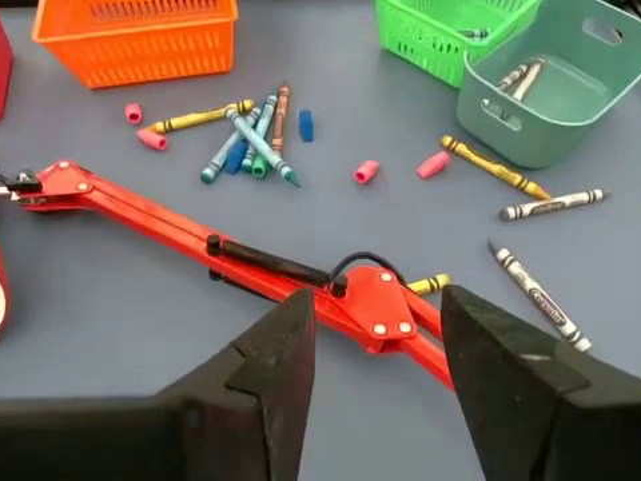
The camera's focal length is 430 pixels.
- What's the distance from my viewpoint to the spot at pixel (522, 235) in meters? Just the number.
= 0.301
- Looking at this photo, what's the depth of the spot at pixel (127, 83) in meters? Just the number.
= 0.379
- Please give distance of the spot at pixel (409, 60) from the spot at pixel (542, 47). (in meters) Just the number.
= 0.123
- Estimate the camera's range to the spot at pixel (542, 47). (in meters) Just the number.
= 0.387
